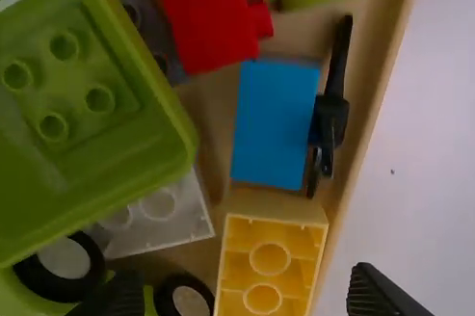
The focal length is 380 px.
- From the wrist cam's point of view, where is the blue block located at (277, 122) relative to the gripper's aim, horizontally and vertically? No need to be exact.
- 1 cm to the right and 4 cm up
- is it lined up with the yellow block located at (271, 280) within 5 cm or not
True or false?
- true
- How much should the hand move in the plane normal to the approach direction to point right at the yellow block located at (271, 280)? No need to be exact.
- 1 cm to the right and 2 cm down
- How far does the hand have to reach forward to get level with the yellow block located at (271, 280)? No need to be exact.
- 2 cm
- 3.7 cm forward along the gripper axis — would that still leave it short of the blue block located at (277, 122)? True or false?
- false
